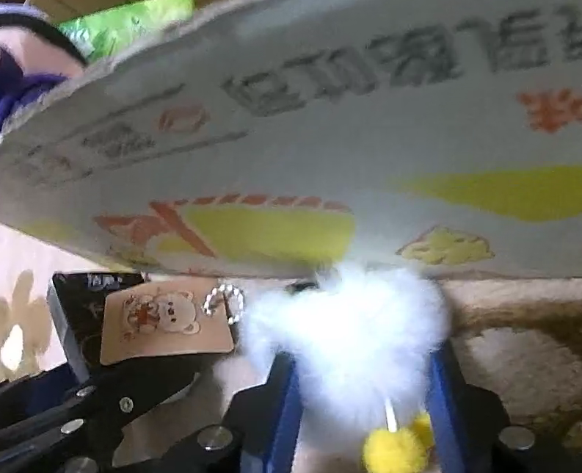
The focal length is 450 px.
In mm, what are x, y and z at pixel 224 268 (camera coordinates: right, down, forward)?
(-21, 10, 144)

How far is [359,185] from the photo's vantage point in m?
0.071

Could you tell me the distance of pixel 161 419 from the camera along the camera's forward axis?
0.169 metres

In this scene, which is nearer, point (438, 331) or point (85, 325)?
point (438, 331)

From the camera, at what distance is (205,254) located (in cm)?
13.1

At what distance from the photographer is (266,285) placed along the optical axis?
15.1 cm

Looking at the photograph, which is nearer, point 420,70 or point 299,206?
point 420,70

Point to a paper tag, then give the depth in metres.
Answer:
[162,327], 0.151 metres

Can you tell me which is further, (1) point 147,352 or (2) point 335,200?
(1) point 147,352

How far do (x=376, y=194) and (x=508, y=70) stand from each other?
1.43 inches

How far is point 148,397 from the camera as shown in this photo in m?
0.138

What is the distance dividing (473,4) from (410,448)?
10.3cm

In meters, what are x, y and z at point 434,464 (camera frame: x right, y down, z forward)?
(0.037, 0.063, 0.108)

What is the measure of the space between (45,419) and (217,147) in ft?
0.317

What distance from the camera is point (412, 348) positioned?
0.105 m

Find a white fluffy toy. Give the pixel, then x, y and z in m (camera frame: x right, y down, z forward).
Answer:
(360,345), at (0.016, 0.026, 0.104)

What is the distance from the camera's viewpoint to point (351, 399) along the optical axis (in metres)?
0.104

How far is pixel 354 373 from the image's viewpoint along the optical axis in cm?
10.3
